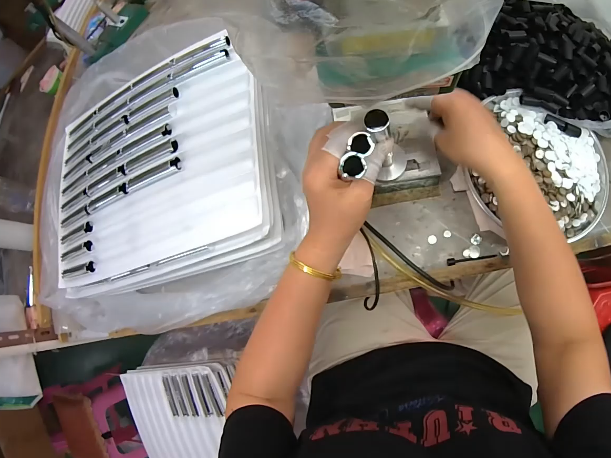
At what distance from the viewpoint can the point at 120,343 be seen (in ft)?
4.688

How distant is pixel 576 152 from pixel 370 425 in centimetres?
43.6

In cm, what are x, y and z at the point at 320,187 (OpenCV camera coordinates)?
(1.2, -3.6, 28.2)

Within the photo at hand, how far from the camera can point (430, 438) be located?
229 mm

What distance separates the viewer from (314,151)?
0.974 ft

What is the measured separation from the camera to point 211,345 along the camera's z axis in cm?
70.2

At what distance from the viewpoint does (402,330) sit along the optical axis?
483mm

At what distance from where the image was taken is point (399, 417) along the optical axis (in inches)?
10.84

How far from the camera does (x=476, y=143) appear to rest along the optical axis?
0.269 metres

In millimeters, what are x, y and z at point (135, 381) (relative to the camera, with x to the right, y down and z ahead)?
(-433, 339, 645)

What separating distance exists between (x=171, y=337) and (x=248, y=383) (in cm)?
55.7

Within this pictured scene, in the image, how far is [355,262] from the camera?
1.384ft

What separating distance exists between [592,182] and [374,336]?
410 mm

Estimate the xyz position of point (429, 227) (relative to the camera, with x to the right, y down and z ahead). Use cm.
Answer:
(16.3, -0.3, 40.8)

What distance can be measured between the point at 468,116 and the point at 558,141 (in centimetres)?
19.1

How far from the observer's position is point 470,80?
0.382 m

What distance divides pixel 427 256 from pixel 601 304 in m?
0.444

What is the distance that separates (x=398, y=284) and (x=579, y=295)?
220mm
